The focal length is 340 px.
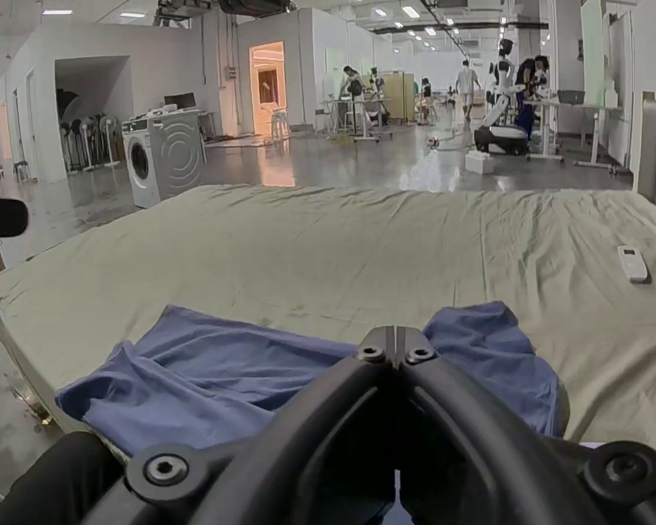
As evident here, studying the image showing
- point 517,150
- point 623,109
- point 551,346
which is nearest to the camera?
point 551,346

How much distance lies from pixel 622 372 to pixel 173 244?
104.5 cm

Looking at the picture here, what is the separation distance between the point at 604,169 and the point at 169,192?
429.2cm

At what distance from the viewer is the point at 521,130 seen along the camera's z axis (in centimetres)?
336.4

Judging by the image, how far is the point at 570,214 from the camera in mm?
779

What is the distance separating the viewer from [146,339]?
0.54m

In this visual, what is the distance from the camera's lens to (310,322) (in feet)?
1.87

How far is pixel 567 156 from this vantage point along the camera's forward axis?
318.7 centimetres

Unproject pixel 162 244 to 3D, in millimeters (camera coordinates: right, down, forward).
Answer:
(-489, -33, 931)

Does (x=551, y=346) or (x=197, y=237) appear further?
(x=197, y=237)

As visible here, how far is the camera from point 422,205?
1007 mm

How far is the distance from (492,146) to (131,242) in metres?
3.99

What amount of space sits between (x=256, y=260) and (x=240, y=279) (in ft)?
0.29

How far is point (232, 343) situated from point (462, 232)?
1.953 feet

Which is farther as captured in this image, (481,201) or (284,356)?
(481,201)

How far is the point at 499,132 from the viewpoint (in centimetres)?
342.8

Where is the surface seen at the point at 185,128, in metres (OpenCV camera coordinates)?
(-1.329, -1.116, 2.714)

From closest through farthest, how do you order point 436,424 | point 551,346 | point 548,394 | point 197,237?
point 436,424
point 548,394
point 551,346
point 197,237

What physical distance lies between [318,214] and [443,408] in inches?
38.98

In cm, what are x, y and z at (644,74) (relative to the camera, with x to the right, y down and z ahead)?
(264.7, -146.3, 160.2)

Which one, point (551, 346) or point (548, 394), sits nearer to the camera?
point (548, 394)

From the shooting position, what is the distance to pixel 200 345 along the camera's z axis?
0.51 metres

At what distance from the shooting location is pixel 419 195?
43.21 inches
